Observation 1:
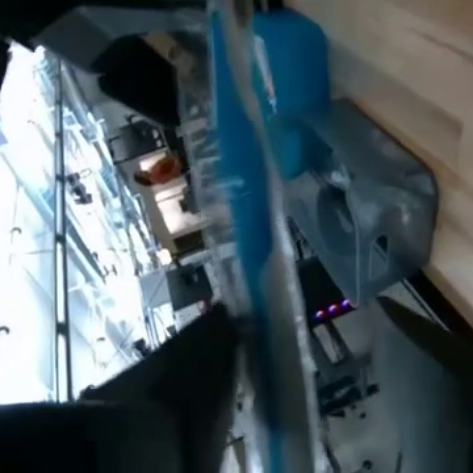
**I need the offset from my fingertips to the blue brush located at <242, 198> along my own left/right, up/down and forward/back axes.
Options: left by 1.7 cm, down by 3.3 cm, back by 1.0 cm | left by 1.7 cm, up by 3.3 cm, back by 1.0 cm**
left by 1.7 cm, up by 3.3 cm, back by 1.0 cm

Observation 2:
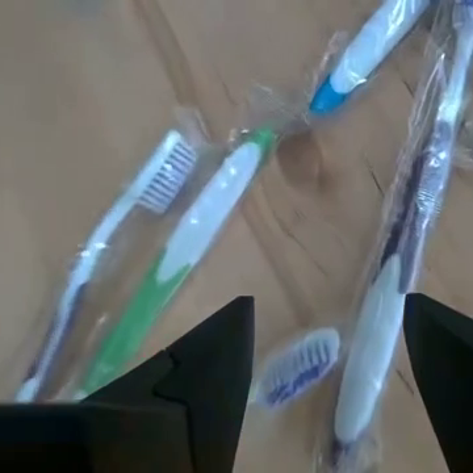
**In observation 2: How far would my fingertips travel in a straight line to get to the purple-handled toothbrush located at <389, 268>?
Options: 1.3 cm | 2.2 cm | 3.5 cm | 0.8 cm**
3.5 cm

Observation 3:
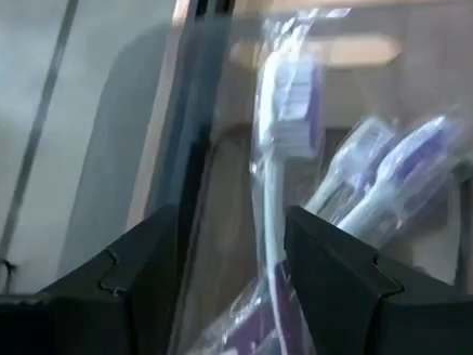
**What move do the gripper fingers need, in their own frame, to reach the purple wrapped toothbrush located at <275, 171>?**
right by 1.2 cm, up by 1.5 cm, forward by 0.8 cm

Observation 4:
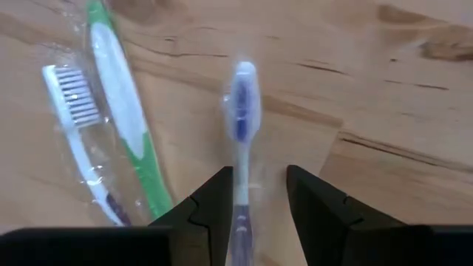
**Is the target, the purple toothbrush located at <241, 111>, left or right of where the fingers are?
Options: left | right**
left

